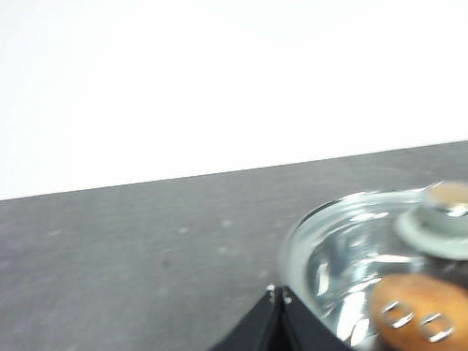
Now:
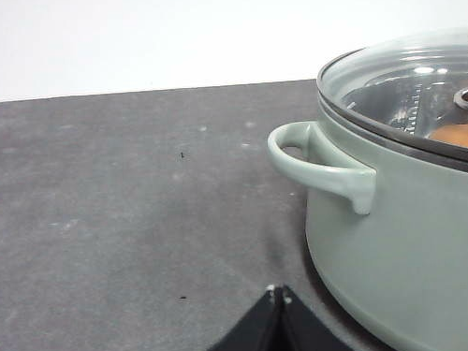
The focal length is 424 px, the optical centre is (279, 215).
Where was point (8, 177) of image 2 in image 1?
[6, 298]
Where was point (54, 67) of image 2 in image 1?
[41, 169]
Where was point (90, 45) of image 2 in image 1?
[75, 148]
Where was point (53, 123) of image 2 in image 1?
[42, 228]
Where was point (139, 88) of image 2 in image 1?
[122, 182]
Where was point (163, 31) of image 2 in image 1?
[143, 133]
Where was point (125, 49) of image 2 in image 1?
[108, 149]
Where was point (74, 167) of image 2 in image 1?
[66, 283]
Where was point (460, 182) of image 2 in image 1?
out of view
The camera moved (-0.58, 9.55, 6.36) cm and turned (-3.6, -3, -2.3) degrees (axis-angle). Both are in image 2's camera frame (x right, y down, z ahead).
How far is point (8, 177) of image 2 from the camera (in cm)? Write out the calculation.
In image 1: (6, 298)
Lens distortion: small
Without the rotation = (6, 298) rotated by (3.6, 3, 2.3) degrees = (36, 258)
Shift in y = 258 - 177 = 81 px
Pixels from centre = 258 - 215 = 43 px
Depth = (focal length · move down - pixels from centre · move ahead) / shift = (424 · 9.55 - 43 · 6.36) / 81 = (4049.2 - 273.48) / 81 = 3775.72 / 81 = 46.6 cm
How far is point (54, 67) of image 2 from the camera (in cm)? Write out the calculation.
In image 1: (41, 169)
Lens distortion: small
Without the rotation = (41, 169) rotated by (3.6, 3, 2.3) degrees = (70, 135)
Shift in y = 135 - 67 = 68 px
Pixels from centre = 135 - 215 = -80 px
Depth = (focal length · move down - pixels from centre · move ahead) / shift = (424 · 9.55 - (-80) · 6.36) / 68 = (4049.2 - (-508.8)) / 68 = 4558 / 68 = 67.0 cm
